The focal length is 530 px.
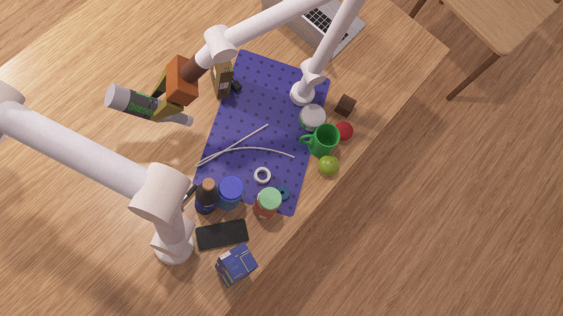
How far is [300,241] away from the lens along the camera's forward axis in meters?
2.153

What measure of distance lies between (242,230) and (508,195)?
4.735ft

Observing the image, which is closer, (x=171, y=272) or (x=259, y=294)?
(x=171, y=272)

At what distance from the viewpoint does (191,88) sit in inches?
48.88

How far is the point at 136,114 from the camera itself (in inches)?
52.13

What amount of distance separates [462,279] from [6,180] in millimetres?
1767

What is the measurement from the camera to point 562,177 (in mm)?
2467

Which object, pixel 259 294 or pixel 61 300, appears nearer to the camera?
pixel 61 300

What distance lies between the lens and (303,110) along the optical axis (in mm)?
1626

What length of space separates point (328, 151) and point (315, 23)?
1.547ft

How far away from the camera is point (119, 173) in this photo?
3.061 feet

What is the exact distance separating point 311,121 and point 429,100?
41.67 inches

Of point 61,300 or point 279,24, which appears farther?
point 61,300

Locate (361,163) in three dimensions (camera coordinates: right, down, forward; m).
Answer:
(0.352, 0.026, 2.310)

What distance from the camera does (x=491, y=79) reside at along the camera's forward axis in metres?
2.572

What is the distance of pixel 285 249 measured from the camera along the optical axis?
213.1cm

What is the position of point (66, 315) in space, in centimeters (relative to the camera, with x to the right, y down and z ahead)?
(-55.6, 40.9, 136.3)

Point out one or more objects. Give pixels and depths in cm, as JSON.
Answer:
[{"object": "jar", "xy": [267, 202], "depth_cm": 142.0}, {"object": "cube", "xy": [345, 105], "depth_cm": 164.6}, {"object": "phone", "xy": [221, 234], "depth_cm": 149.1}]
